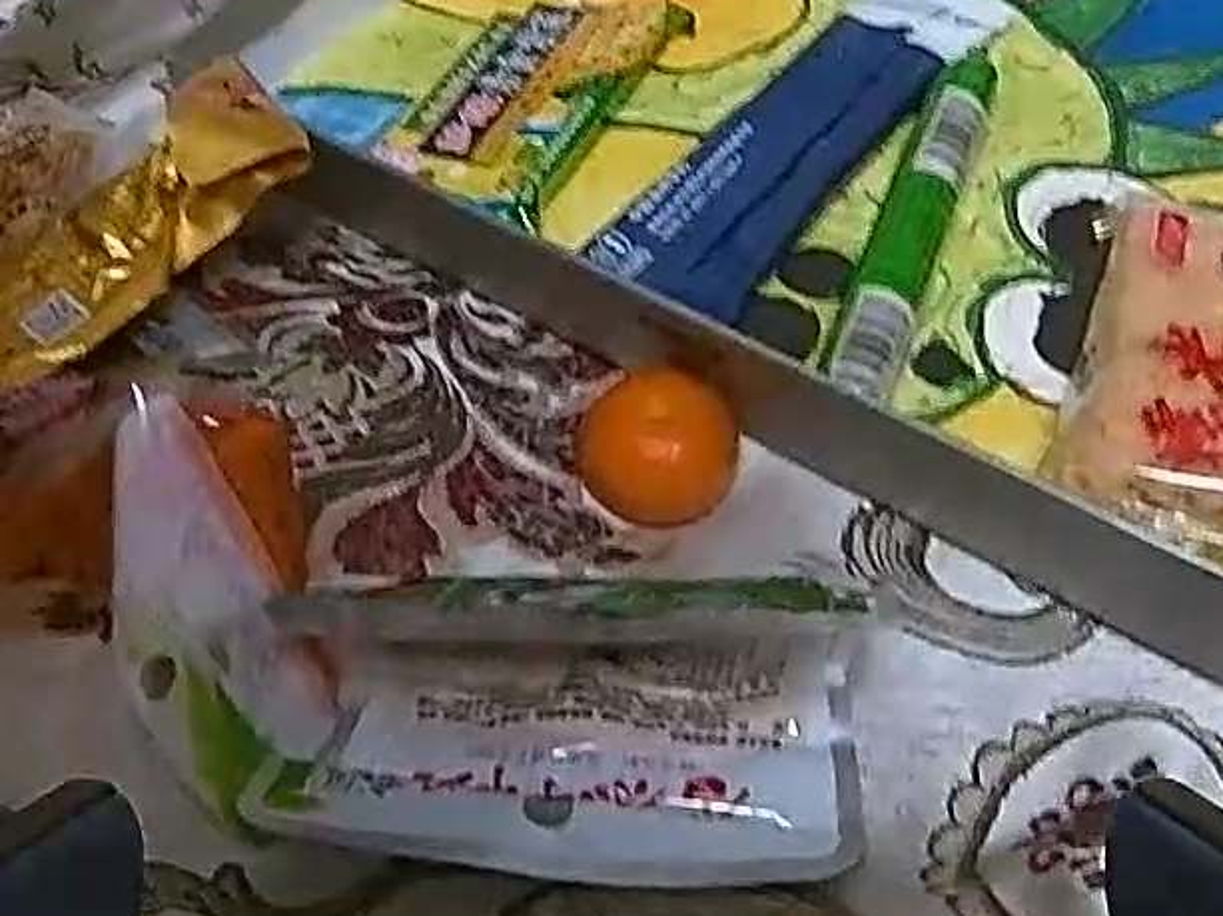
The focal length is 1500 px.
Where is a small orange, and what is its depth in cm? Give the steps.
Position in the image: (657, 450)
Endpoints: (577, 448), (739, 448)
Size in pixels = 739 - 577 = 162 px
Physical size ≈ 3.4 cm
Depth = focal length × physical size / size in pixels = 1500 × 3.4 / 162 = 31.5 cm
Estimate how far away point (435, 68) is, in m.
0.44
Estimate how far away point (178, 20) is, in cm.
45.2
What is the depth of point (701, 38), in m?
0.43
